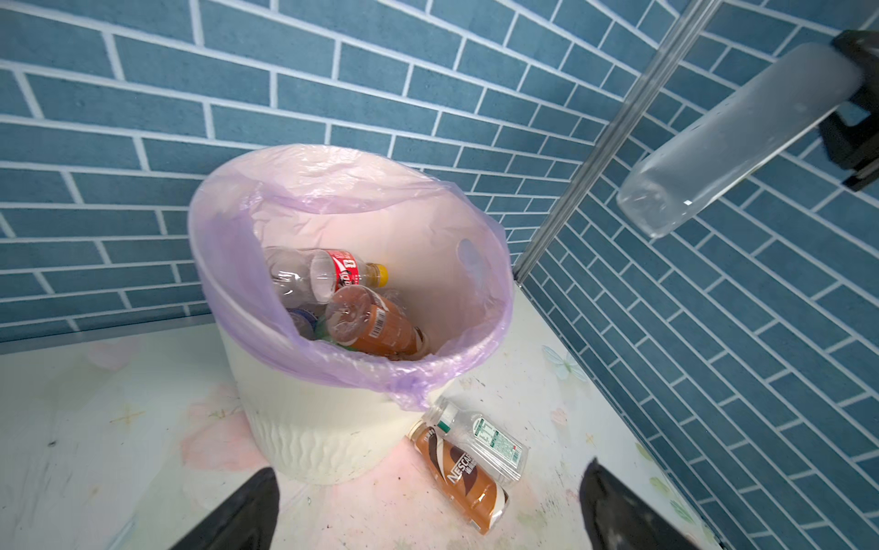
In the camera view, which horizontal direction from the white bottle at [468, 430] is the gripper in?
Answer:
left
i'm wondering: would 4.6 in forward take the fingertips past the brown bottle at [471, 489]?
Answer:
No.
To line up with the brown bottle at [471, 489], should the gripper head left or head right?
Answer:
right
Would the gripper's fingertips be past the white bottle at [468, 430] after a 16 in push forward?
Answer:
Yes.
